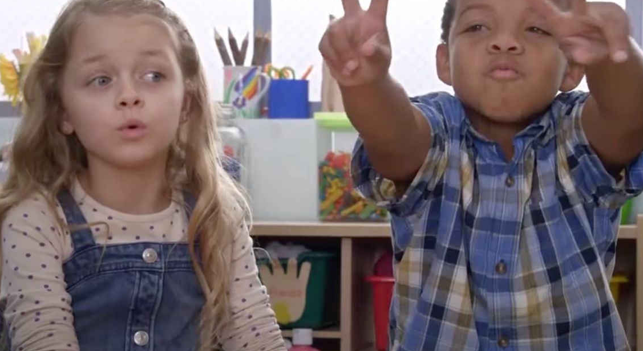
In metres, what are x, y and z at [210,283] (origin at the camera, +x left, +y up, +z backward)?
(0.13, -0.13, -1.32)

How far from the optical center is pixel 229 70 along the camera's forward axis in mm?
2901

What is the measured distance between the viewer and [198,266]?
4.32 feet

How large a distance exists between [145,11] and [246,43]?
160cm

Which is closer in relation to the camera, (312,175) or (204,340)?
(204,340)

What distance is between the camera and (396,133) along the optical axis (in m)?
1.26

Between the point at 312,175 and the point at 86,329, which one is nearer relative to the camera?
the point at 86,329

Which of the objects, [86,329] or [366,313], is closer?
[86,329]

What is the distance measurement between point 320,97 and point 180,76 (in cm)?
168

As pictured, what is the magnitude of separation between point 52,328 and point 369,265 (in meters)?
1.63

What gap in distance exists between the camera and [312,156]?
9.20ft

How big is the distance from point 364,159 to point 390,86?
0.48 feet

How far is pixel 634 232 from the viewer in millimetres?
2415

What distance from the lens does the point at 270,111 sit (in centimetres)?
291

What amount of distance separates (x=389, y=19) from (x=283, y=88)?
0.38 meters

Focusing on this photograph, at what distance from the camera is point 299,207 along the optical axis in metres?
2.79

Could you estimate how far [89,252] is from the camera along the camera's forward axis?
1.26 m

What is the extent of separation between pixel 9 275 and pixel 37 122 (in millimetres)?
230

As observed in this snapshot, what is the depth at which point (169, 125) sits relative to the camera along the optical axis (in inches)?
51.6

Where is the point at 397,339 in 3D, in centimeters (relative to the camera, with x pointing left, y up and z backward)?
(-9, -20, -138)

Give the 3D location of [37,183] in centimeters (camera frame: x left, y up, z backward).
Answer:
(33, -1, -129)
